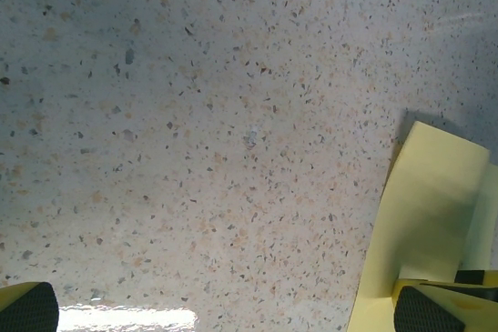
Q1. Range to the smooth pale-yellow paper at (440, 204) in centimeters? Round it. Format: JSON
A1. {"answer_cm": 25}

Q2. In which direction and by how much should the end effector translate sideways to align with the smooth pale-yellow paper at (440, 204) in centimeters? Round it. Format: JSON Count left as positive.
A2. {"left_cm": -16}

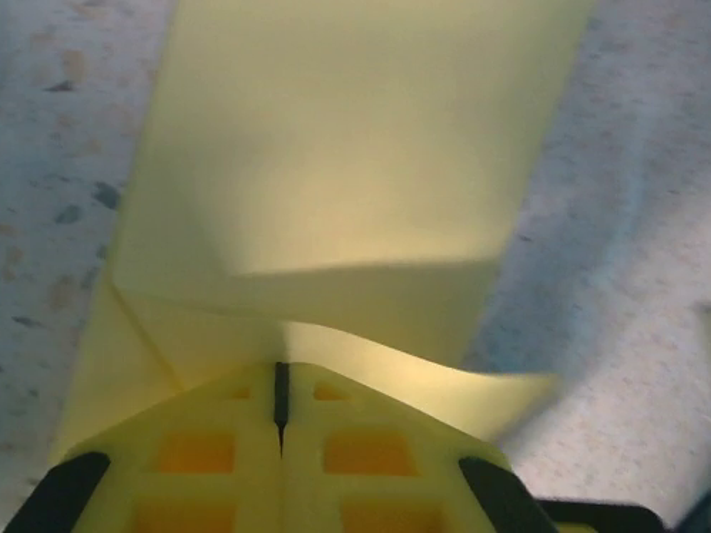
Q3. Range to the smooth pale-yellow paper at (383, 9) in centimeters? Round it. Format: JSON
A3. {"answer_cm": 10}

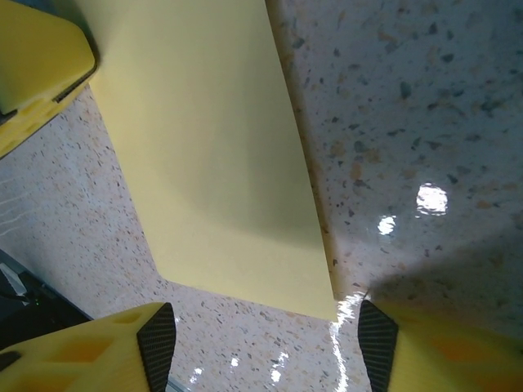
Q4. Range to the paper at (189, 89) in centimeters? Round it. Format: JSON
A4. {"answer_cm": 10}

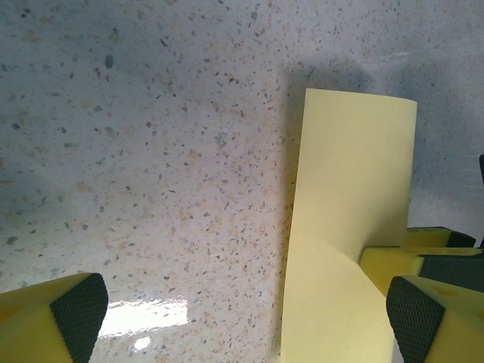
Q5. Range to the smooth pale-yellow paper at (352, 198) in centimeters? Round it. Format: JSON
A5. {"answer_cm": 19}

